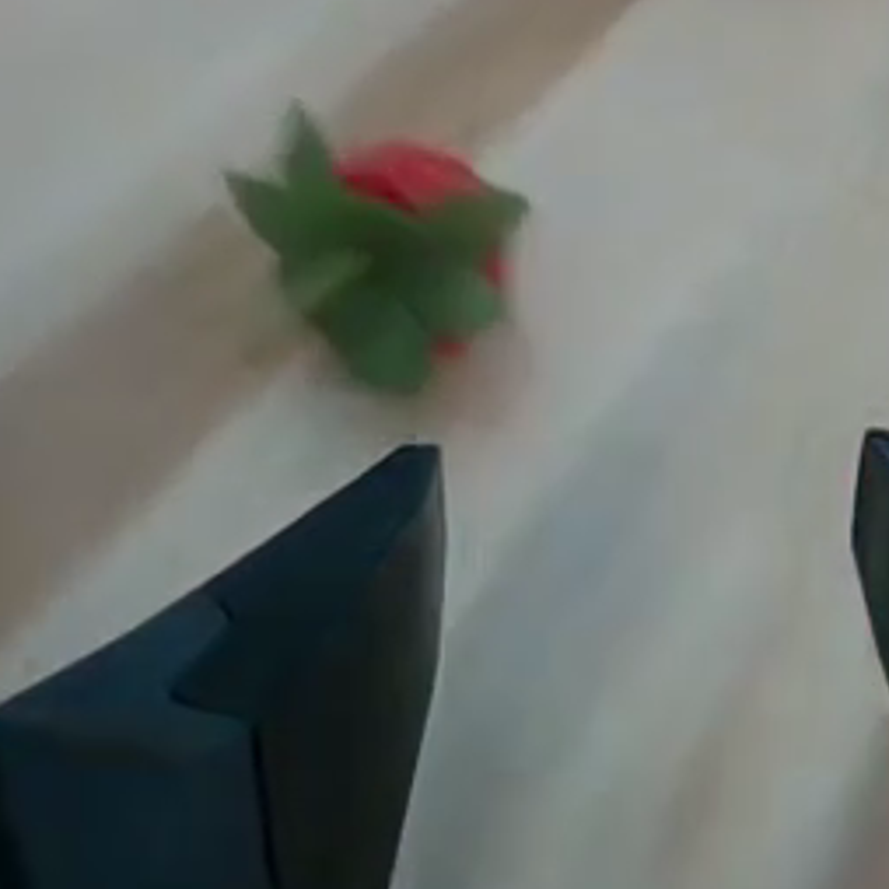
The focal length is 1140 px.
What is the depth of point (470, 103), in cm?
20.0
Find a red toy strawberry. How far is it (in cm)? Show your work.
Pixel: (383, 225)
Edge pixels: (302, 310), (453, 159)
Size in pixels = sqrt((453 - 302)**2 + (310 - 159)**2) = 214 px
Actual size ~ 2.9 cm
Depth = focal length * actual size / size in pixels = 1140 * 2.9 / 214 = 15.4 cm
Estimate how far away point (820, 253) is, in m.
0.187
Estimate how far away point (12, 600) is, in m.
0.146
